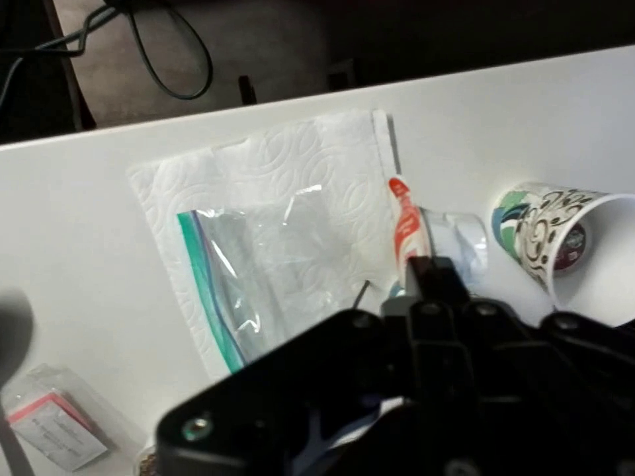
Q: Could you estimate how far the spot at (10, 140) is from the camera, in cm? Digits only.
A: 116.3
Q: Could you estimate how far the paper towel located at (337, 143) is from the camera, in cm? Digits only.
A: 35.8
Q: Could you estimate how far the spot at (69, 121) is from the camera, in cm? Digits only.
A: 116.1
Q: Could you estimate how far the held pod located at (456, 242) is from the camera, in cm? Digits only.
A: 17.2
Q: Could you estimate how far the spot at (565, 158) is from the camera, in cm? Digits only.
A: 38.5
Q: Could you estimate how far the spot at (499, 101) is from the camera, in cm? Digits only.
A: 36.5
